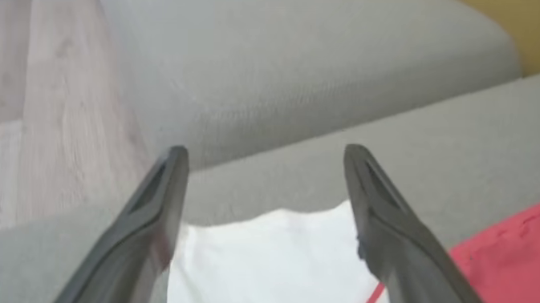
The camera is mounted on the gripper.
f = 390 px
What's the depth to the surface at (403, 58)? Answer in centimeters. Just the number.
51.2
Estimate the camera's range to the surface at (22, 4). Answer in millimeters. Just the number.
1522
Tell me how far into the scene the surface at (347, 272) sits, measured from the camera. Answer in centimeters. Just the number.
22.6
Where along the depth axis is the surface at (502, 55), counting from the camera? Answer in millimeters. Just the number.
584
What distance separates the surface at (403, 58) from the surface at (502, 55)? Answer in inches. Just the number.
7.6
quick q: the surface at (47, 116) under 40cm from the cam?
No
